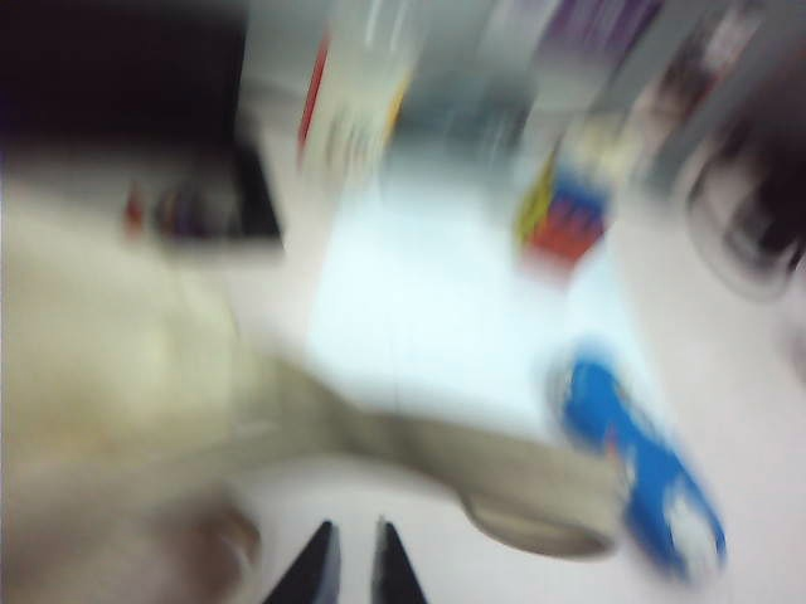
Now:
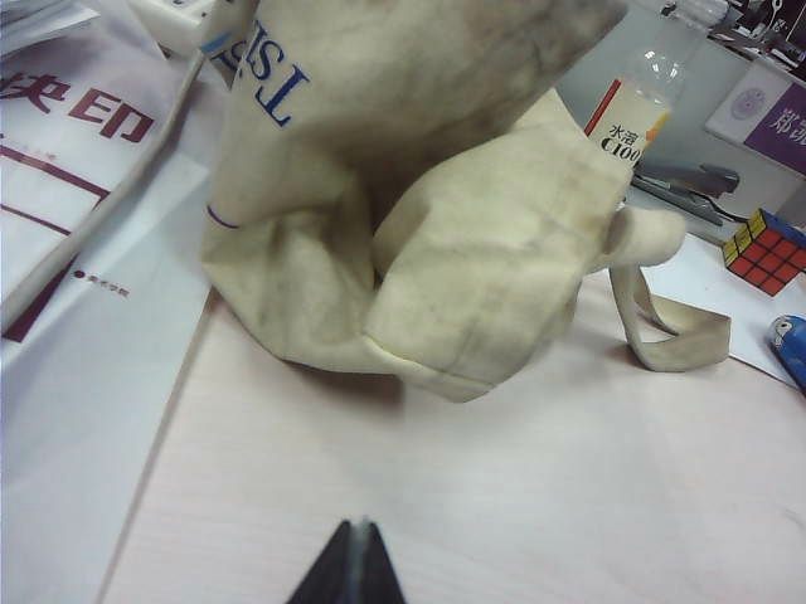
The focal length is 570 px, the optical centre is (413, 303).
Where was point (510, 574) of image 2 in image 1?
out of view
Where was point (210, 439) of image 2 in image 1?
out of view
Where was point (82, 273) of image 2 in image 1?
out of view
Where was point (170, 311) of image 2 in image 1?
out of view
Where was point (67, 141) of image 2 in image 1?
out of view
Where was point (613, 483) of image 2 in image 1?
out of view
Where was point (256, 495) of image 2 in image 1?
out of view
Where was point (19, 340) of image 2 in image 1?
out of view
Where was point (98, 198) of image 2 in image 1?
out of view
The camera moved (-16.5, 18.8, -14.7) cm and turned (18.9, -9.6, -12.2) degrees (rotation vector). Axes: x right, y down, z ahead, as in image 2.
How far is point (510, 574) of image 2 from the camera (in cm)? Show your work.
In image 1: out of view, so can't triangulate
Estimated depth ≈ 24.2 cm
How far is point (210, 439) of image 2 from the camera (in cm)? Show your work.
In image 1: out of view, so can't triangulate
Estimated depth ≈ 22.9 cm
